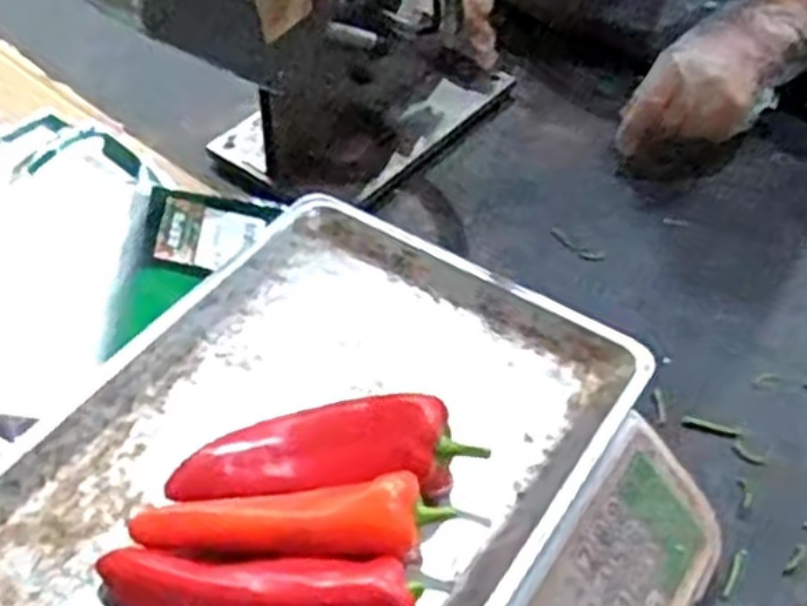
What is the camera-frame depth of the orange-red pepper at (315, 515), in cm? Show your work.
Edges: (149, 550), (453, 508)
True size parallel to the image plane ≈ 14.0 cm
Size in the image = √((453 - 149)² + (550 - 508)²) = 307 px
Focal length ≈ 980 px
Distance from the camera = focal length · true size / size in the image = 980 · 14.0 / 307 = 44.7 cm
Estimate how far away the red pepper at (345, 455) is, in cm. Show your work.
Edges: (185, 459), (487, 457)
True size parallel to the image plane ≈ 14.7 cm
Size in the image = √((487 - 185)² + (459 - 457)²) = 302 px
Distance from the camera = focal length · true size / size in the image = 980 · 14.7 / 302 = 47.7 cm
